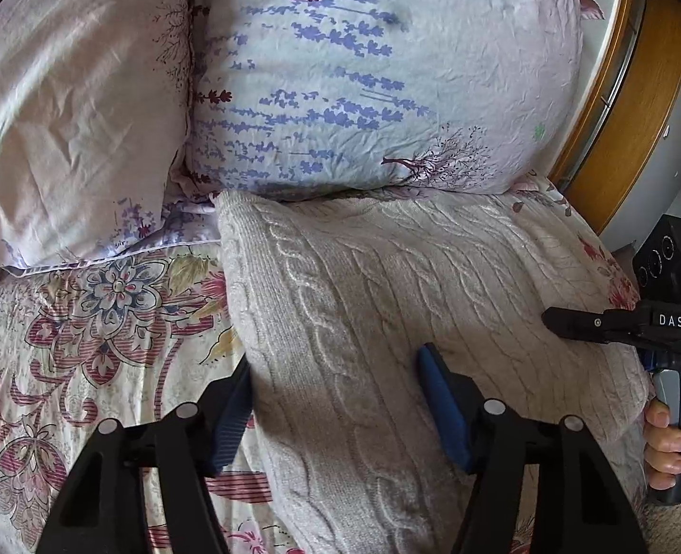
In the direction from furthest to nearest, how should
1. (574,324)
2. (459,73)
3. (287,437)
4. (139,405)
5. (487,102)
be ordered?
(487,102) > (459,73) > (574,324) > (139,405) > (287,437)

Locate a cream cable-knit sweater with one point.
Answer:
(391,312)

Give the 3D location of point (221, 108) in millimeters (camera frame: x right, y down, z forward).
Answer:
(-80, -113, 162)

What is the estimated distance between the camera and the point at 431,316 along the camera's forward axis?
0.476 feet

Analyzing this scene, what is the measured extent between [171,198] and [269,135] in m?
0.085

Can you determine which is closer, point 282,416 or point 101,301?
point 282,416

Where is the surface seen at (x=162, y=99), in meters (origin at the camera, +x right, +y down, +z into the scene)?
(-0.107, -0.107, 0.128)

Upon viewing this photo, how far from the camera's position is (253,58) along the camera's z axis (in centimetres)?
14.0

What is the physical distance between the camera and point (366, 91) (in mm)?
167

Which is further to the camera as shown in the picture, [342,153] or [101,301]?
[342,153]

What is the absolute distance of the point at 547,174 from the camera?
521 mm

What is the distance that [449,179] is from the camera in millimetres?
266

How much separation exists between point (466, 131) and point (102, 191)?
0.878 feet

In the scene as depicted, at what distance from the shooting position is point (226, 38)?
13.0 cm

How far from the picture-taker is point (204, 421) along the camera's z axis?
70mm

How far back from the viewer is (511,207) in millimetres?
323

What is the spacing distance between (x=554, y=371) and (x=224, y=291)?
0.691ft

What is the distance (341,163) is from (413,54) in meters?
0.101
